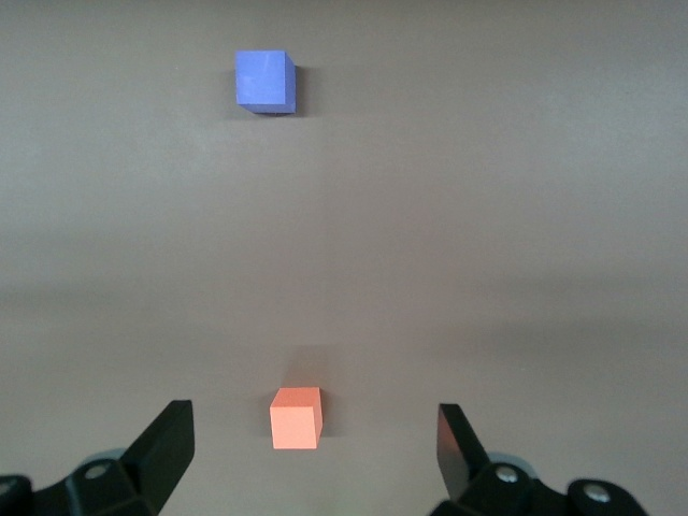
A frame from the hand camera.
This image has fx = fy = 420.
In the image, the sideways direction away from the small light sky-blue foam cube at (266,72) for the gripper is right.
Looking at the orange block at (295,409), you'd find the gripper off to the right in this shot.
